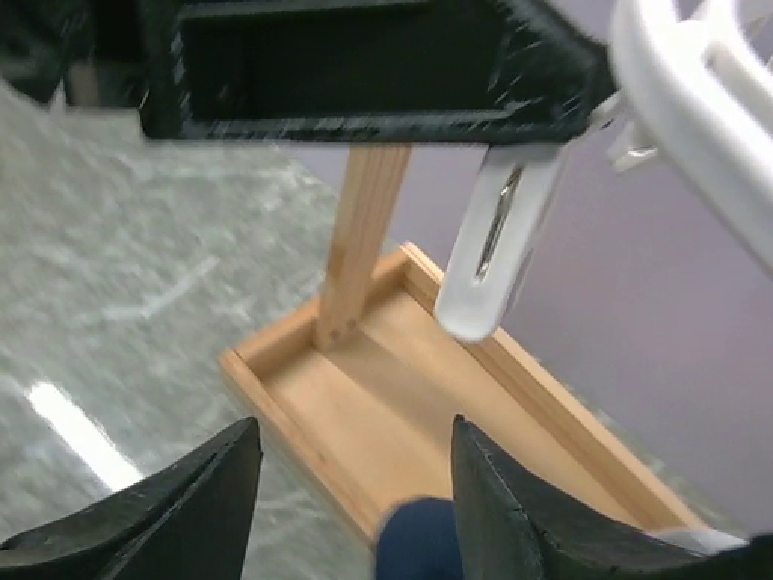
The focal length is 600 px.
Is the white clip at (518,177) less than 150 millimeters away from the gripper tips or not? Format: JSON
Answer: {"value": true}
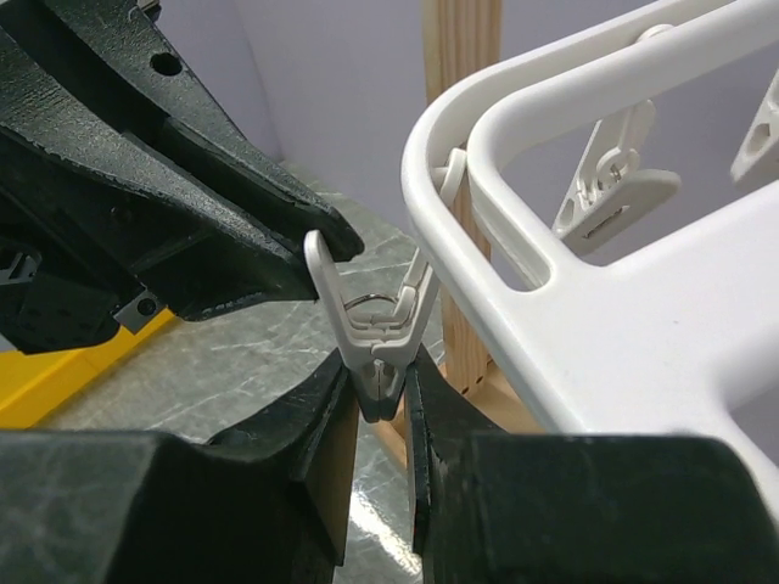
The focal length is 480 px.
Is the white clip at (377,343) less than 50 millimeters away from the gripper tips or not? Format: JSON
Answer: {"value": true}
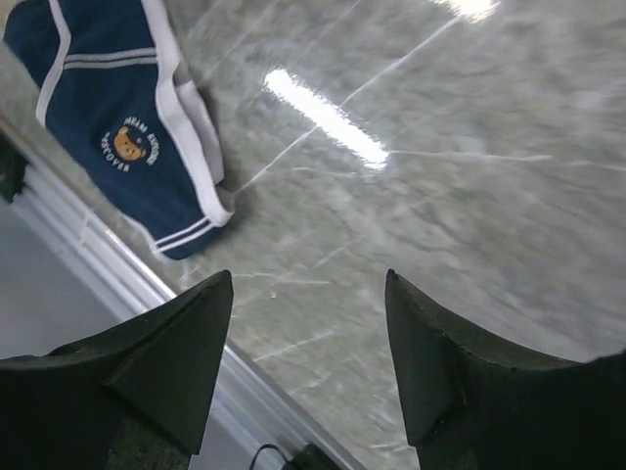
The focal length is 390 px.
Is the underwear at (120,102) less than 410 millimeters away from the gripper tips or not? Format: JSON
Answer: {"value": true}
